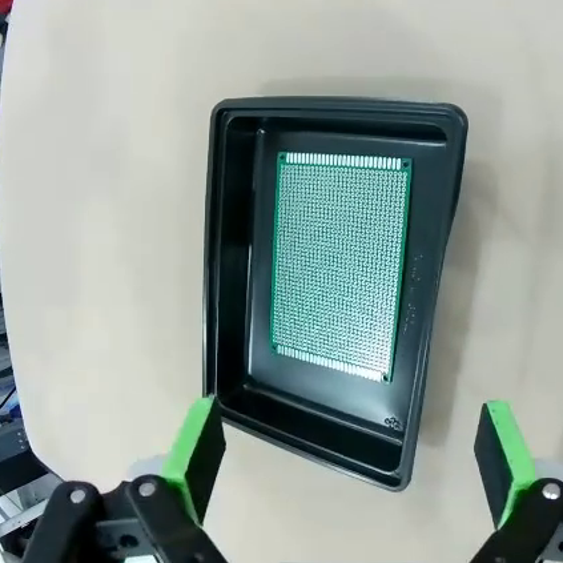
(1) Estimate the actual length of the BCB.
Solution: Roughly 122 millimeters
(2) Camera-to-BCB range?
Solution: Roughly 259 millimeters
